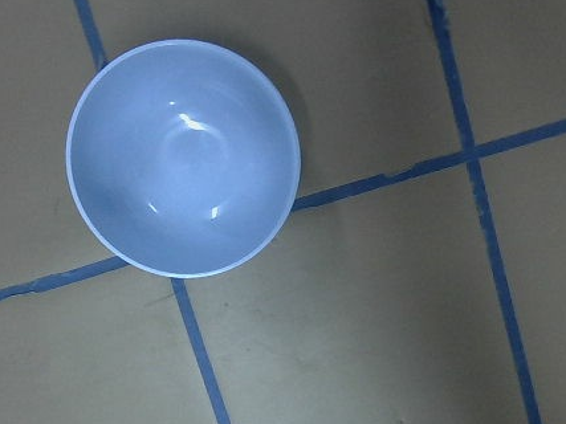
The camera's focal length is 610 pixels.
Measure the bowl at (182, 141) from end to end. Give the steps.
Real size: about 15.0 cm
Endpoints: (183, 40), (183, 277)
Apparent size = 277 - 40 = 237 px
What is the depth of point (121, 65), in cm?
38.6
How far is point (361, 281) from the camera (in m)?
0.48
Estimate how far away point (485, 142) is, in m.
0.46
